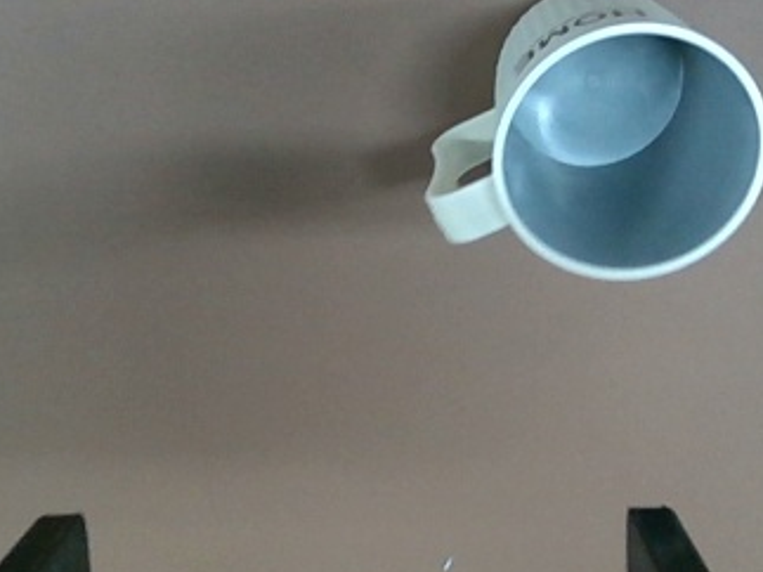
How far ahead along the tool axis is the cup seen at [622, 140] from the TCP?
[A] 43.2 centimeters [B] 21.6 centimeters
[B]
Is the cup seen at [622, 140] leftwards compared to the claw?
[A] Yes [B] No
[B]
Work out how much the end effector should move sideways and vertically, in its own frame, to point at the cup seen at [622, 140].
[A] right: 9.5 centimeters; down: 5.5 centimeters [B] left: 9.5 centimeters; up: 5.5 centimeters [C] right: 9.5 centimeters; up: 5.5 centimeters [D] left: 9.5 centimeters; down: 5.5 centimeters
[C]
